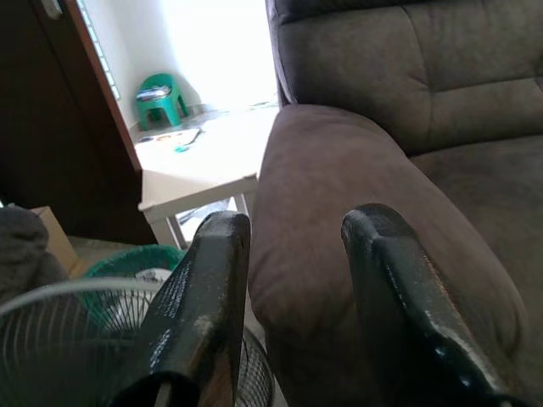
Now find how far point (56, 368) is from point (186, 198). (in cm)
63.1 centimetres

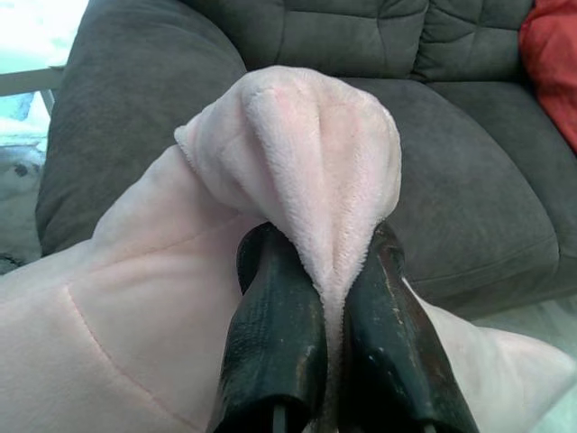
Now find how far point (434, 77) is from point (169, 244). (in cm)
97.1 centimetres

